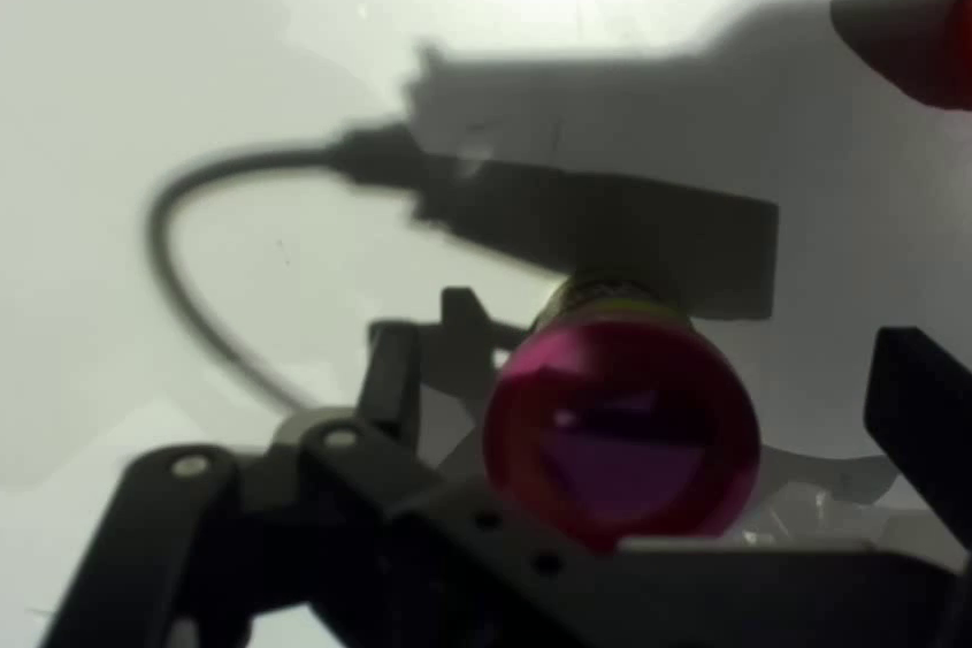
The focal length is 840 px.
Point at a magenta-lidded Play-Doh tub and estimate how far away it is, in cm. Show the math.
Pixel: (619, 416)
Opposite edges: (517, 351), (743, 505)
Apparent size = √((743 - 517)² + (505 - 351)²) = 273 px
True size ≈ 5.0 cm
Depth = focal length · true size / apparent size = 840 · 5.0 / 273 = 15.4 cm
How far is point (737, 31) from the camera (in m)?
0.185
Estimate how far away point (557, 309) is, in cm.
18.5
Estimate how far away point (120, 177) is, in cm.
21.5
